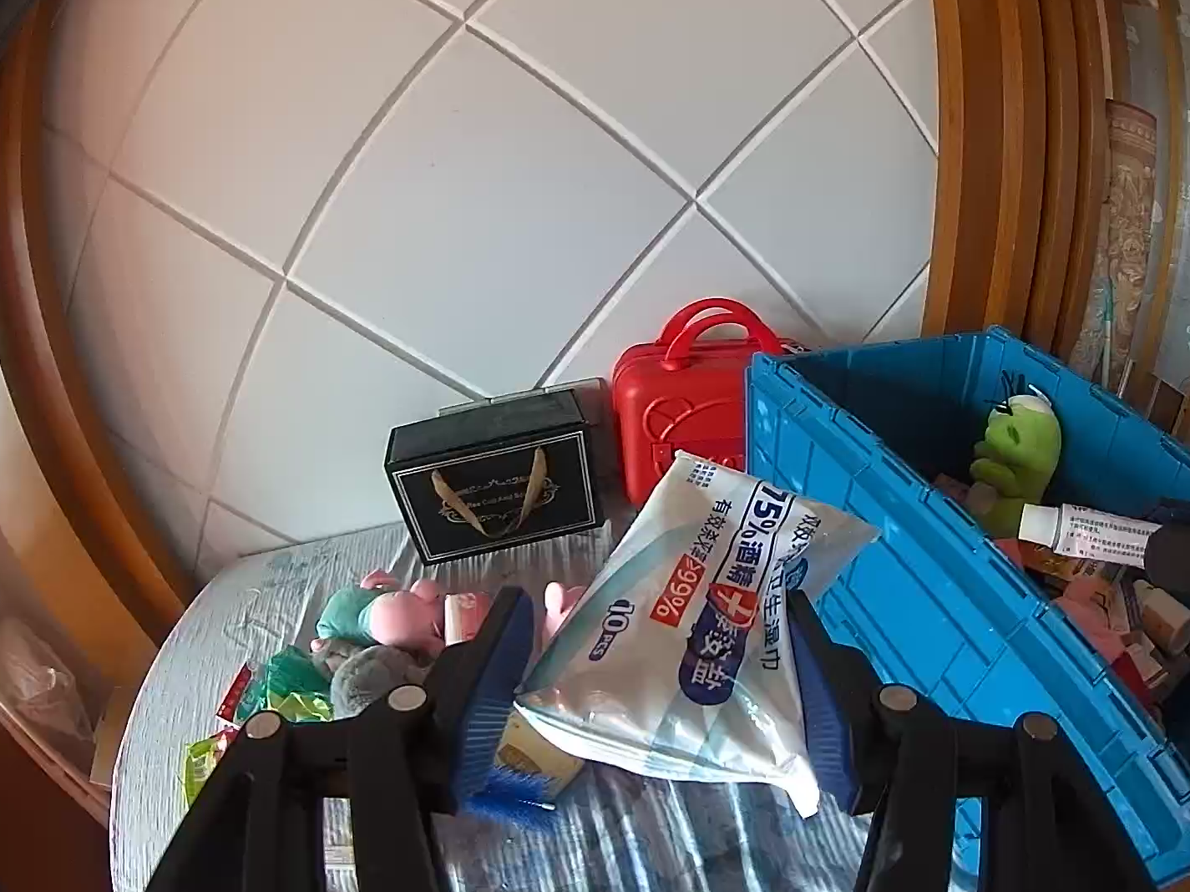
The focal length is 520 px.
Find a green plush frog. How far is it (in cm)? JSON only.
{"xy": [1017, 453], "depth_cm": 46.8}
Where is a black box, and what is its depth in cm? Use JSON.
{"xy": [474, 453], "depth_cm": 63.3}
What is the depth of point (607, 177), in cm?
61.6
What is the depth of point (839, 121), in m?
0.64
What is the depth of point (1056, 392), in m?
0.50
